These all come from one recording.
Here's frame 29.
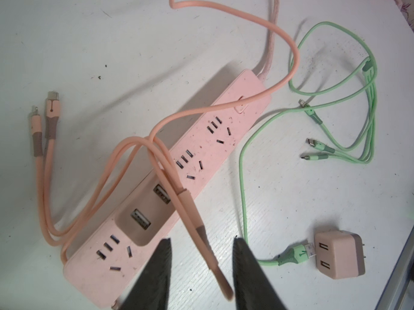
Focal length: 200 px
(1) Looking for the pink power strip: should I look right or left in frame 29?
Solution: Left.
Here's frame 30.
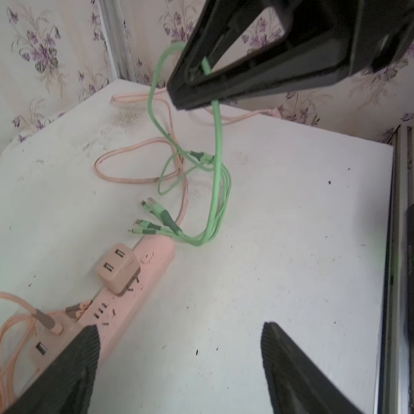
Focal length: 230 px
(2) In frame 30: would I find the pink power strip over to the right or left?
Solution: Left.
